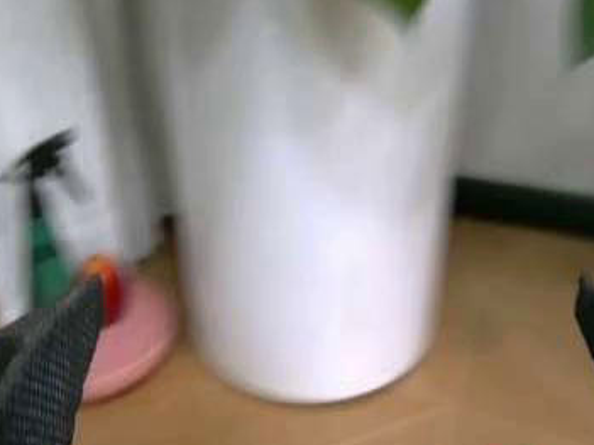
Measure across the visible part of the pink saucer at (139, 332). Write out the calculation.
Actual size: about 16.5 cm
Edge pixels: (106, 396), (161, 291)
Size in the image = sqrt((161 - 106)^2 + (396 - 291)^2) = 119 px
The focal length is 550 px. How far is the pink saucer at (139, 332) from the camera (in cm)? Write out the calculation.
Depth = focal length * actual size / size in the image = 550 * 16.5 / 119 = 76.3 cm
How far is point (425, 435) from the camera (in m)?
0.63
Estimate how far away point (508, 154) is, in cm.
96.7
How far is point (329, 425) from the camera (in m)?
0.65
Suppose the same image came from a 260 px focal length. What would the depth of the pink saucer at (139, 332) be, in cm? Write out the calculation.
Depth = focal length * actual size / size in the image = 260 * 16.5 / 119 = 36.1 cm
